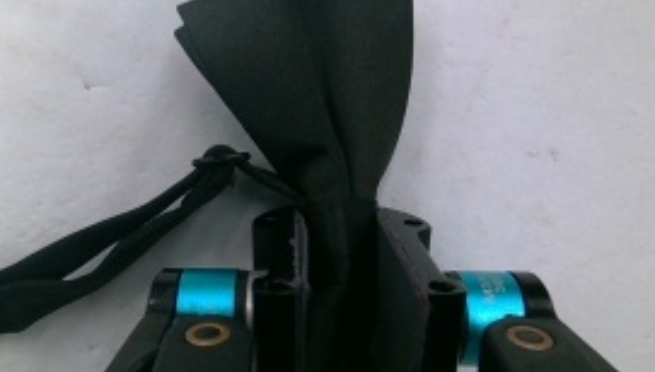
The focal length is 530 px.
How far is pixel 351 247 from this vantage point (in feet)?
0.275

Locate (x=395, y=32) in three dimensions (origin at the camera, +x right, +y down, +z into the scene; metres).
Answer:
(0.012, -0.027, 0.098)

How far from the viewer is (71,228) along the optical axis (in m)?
0.108

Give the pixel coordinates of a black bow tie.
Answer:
(317, 119)

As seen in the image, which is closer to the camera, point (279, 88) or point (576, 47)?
point (279, 88)

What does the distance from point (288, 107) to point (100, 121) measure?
0.164 ft

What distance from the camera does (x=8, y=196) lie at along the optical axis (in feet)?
0.352

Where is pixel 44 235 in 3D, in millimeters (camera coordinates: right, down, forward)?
(-60, 10, 107)

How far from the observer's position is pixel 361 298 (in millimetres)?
84

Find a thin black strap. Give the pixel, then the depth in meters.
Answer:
(64,269), 0.081 meters

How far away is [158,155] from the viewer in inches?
4.39

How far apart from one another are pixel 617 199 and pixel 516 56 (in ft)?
0.126

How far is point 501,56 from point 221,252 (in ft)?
0.247

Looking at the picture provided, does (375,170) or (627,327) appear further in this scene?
(627,327)

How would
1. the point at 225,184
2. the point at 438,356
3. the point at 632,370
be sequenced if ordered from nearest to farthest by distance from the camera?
the point at 438,356 < the point at 225,184 < the point at 632,370

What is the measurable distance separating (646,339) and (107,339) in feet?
0.380

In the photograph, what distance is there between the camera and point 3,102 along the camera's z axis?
0.360 feet

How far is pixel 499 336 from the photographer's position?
69 millimetres

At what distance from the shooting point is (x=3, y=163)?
0.108m
